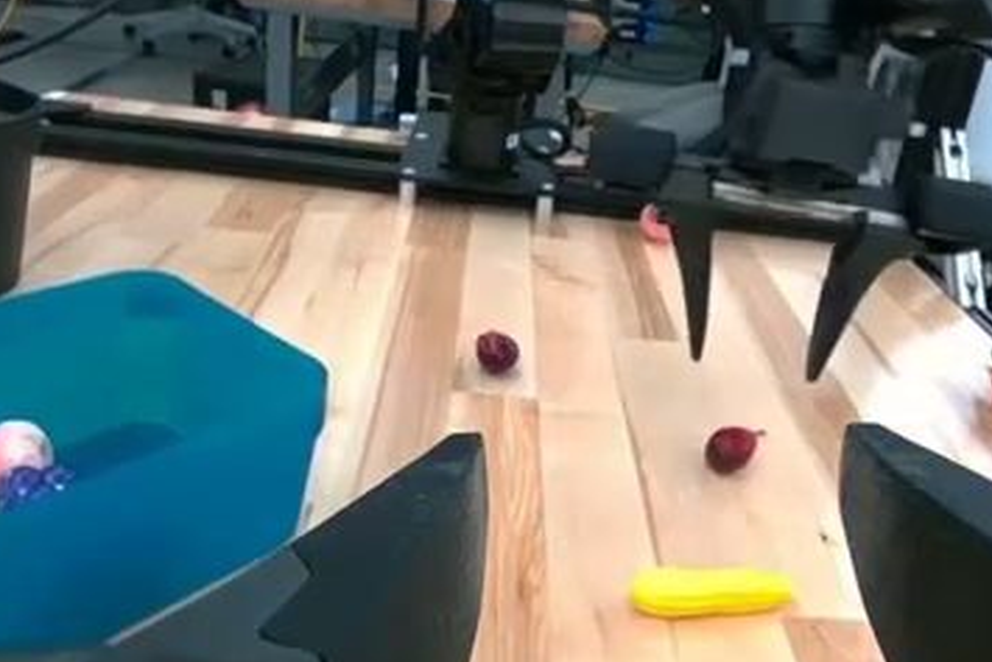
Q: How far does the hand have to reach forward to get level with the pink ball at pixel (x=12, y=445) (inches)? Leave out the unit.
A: 7.5
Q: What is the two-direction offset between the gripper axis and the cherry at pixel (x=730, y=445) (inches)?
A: 2.4 to the right / 6.0 down
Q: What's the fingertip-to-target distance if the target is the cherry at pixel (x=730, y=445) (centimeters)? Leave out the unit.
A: 33.1
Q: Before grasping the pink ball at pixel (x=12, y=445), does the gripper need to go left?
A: yes
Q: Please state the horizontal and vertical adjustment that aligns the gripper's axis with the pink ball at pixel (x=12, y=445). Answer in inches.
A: 8.5 to the left / 4.0 down
